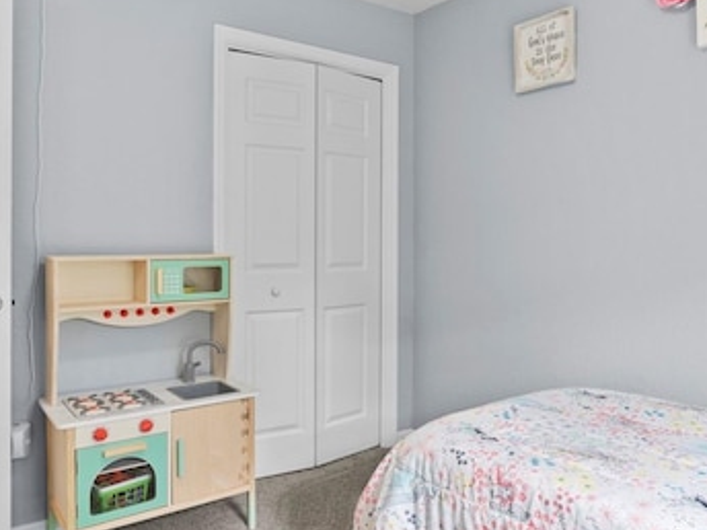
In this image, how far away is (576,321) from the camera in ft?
9.09

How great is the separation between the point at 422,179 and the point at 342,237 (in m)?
0.60

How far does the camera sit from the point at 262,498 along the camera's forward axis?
118 inches

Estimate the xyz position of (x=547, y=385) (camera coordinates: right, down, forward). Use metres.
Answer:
(0.91, 0.56, 2.90)

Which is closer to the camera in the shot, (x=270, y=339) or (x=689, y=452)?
(x=689, y=452)

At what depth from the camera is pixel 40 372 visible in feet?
8.64

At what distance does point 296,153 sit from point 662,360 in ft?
6.49

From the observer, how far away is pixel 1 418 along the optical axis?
2.41 m

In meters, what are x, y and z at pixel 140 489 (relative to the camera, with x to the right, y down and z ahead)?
(-0.78, 0.84, 2.41)

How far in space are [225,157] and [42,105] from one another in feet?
2.57

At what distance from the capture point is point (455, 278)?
3.43m

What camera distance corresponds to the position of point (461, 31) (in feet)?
11.0

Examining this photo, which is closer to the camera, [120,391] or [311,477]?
[120,391]

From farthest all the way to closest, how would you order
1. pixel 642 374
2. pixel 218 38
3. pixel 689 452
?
pixel 218 38, pixel 642 374, pixel 689 452

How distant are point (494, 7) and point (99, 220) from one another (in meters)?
2.14

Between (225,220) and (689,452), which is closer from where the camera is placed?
(689,452)

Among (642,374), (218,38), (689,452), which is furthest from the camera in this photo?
(218,38)

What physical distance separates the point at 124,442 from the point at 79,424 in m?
0.18

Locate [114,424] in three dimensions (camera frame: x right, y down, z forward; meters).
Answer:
(-0.85, 0.57, 2.34)

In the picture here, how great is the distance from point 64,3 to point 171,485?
77.9 inches

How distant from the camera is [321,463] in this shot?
3422 millimetres

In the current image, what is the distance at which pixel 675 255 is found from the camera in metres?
2.39

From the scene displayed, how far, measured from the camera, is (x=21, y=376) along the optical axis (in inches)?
102
